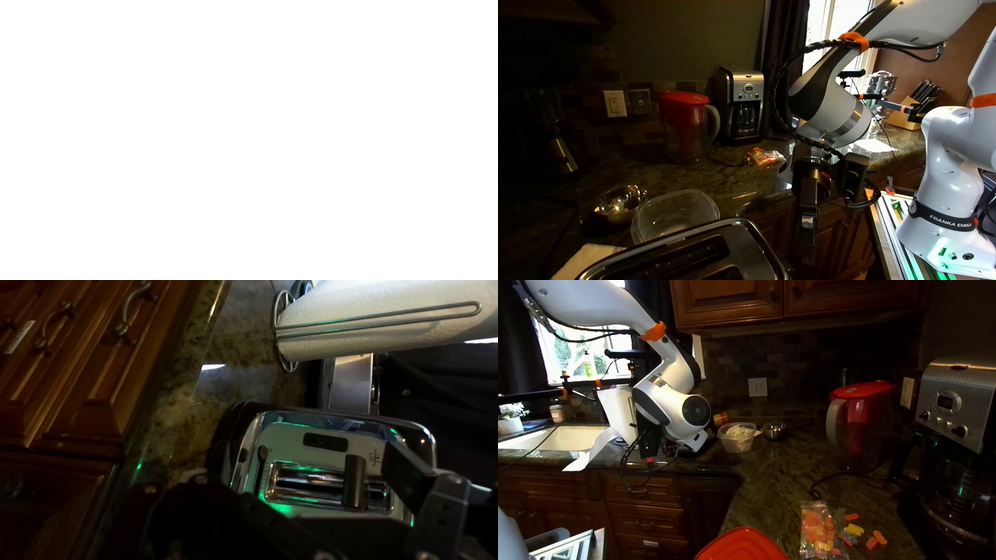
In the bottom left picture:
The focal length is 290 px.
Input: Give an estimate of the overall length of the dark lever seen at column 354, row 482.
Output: 3.9 cm end to end.
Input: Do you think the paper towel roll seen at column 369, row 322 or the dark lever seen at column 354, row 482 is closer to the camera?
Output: The dark lever is closer.
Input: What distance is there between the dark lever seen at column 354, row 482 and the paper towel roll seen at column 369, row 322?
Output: Estimated: 23.6 cm.
